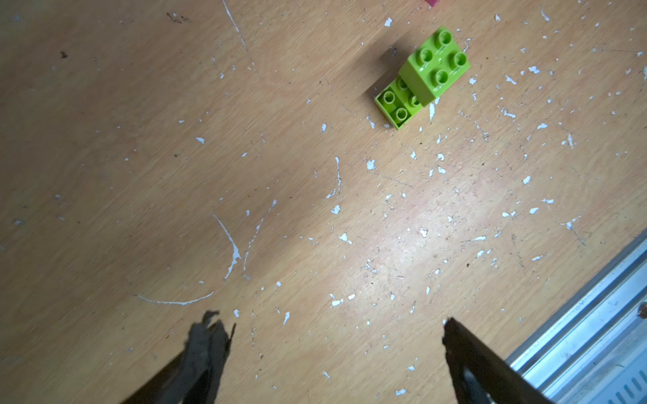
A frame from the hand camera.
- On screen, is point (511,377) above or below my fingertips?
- In the picture, point (511,377) is below the fingertips.
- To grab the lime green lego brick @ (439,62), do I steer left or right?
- Horizontally, the lime green lego brick @ (439,62) is offset from the gripper to the right.
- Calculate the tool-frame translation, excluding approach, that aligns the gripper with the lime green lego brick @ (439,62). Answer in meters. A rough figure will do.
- The in-plane displacement from the gripper axis to the lime green lego brick @ (439,62) amounts to 0.07 meters right and 0.10 meters up.
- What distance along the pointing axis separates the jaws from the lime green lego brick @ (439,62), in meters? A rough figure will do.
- The along-axis distance from the fingertips to the lime green lego brick @ (439,62) works out to 0.11 meters.
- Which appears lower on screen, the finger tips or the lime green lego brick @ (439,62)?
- The finger tips are lower in the picture.
